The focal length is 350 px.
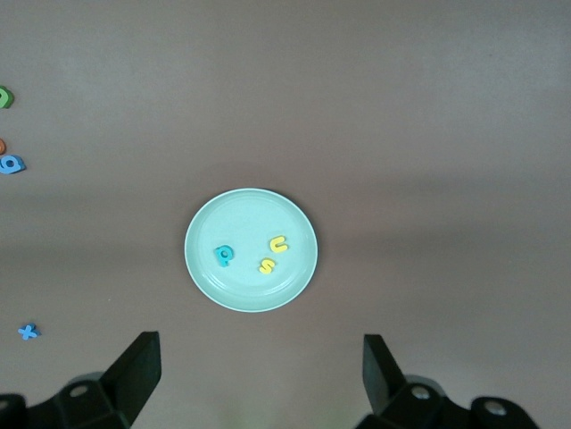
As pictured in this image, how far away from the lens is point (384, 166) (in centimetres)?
50.3

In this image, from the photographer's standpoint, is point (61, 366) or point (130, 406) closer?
point (130, 406)

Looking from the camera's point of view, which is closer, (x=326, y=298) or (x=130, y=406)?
(x=130, y=406)

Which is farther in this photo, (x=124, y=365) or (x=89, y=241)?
(x=89, y=241)

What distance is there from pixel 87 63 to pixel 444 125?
498 millimetres

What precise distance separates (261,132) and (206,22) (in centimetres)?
15.7

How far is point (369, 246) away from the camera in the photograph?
53.8 cm

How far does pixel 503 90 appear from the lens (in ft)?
1.558

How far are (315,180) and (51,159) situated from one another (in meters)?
0.385

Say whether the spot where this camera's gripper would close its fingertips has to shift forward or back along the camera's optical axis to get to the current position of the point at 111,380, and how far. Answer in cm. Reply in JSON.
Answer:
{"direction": "back", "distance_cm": 5.0}

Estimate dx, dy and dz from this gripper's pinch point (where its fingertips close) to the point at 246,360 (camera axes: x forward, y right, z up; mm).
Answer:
(434, -60, -191)

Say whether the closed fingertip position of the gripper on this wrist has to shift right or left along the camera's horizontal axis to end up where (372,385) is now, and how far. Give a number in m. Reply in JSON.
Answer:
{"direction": "right", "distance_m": 0.043}

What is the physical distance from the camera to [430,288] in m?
0.559

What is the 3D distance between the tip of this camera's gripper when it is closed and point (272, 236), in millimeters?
365

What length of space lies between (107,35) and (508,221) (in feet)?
2.073

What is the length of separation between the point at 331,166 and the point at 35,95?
1.388 feet

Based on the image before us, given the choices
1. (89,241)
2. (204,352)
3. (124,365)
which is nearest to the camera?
(124,365)

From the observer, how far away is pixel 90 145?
19.31 inches

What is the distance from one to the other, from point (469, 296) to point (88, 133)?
0.637m

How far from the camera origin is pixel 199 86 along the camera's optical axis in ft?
1.540

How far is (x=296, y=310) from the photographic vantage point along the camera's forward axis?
22.45 inches

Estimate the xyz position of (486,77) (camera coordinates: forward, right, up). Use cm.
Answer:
(47.0, 27.3, 19.0)

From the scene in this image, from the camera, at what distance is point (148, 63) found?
0.460 metres

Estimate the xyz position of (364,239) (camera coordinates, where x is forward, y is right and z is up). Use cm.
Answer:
(53.5, 11.9, -3.6)

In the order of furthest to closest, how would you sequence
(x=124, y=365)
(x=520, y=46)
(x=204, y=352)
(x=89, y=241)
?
(x=204, y=352), (x=89, y=241), (x=520, y=46), (x=124, y=365)

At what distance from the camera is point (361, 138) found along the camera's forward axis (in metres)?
0.491

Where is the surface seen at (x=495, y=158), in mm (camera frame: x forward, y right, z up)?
(501, 304, 84)
